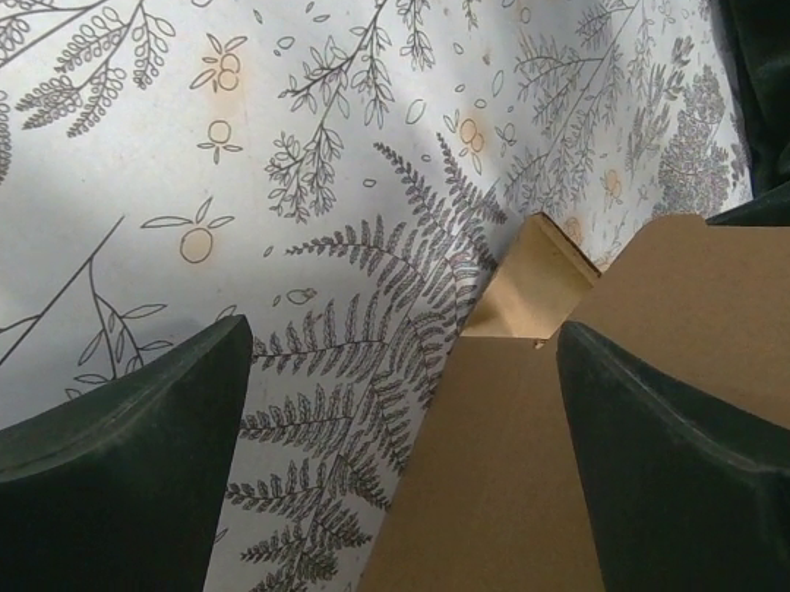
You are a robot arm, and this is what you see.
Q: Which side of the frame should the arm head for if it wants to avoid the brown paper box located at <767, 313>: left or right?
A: left
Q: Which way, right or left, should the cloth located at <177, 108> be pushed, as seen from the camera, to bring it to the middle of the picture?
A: right
